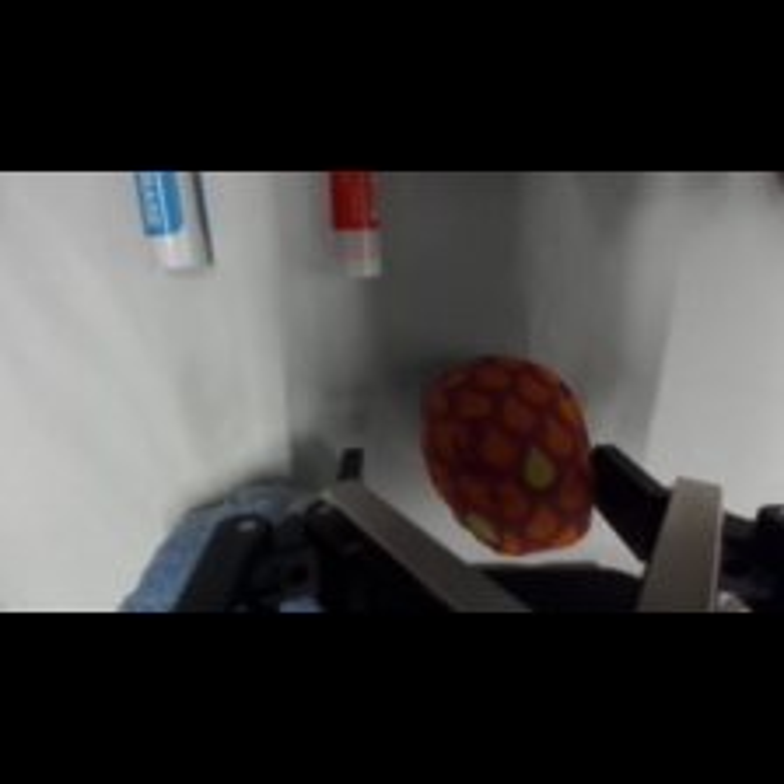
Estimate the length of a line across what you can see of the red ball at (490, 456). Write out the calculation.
Physical size ≈ 5.1 cm
Edges: (425, 456), (589, 456)
Size in pixels = 589 − 425 = 164 px
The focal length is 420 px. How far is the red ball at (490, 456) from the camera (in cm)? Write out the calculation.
Distance = focal length × physical size / size in pixels = 420 × 5.1 / 164 = 13.1 cm
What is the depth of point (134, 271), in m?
0.152
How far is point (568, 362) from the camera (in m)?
0.166
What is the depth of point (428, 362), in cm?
16.4
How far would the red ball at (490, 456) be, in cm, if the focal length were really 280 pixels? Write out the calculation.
Distance = focal length × physical size / size in pixels = 280 × 5.1 / 164 = 8.7 cm
